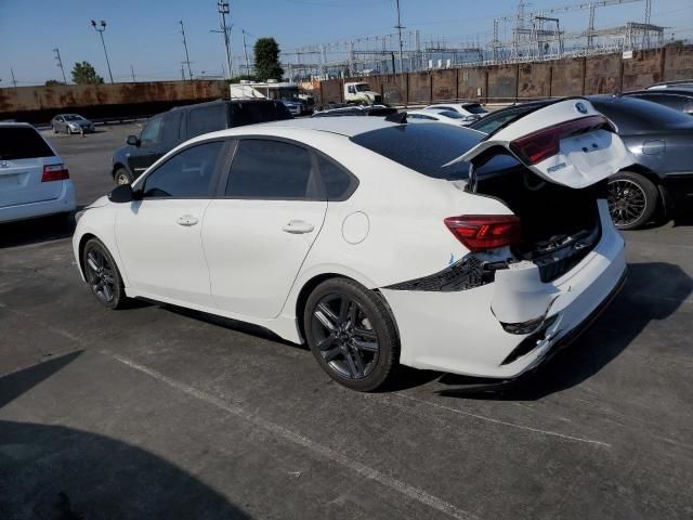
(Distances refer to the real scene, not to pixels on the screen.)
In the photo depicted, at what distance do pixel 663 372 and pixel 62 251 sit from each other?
7.23 meters

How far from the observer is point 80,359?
4.26m

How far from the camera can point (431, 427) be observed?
3.06 m

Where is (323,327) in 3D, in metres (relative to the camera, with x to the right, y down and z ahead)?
(-0.14, 0.42, 3.53)

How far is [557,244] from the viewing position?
10.8 ft

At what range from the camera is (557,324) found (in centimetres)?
300

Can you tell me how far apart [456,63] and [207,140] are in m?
68.0

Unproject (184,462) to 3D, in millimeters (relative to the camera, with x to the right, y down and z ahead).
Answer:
(-827, 1032, 2910)

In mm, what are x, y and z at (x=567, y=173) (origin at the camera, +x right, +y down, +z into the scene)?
(1160, -451, 2982)

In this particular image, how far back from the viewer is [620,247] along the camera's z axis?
3758 millimetres

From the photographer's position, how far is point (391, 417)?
10.4ft

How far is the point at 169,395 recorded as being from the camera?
3.61 meters

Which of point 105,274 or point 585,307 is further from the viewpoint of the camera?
point 105,274

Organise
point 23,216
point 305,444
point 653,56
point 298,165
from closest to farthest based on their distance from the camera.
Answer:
point 305,444, point 298,165, point 23,216, point 653,56

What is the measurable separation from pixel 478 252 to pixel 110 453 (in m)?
2.20

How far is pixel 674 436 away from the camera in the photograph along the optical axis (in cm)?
282

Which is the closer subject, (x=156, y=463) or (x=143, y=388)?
(x=156, y=463)

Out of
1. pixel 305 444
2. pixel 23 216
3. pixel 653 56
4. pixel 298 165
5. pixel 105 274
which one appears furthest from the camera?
pixel 653 56

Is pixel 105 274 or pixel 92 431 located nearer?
pixel 92 431

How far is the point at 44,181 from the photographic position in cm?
823

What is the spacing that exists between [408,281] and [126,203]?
9.27 ft

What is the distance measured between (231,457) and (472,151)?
2.01 metres

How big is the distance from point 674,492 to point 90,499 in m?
2.63
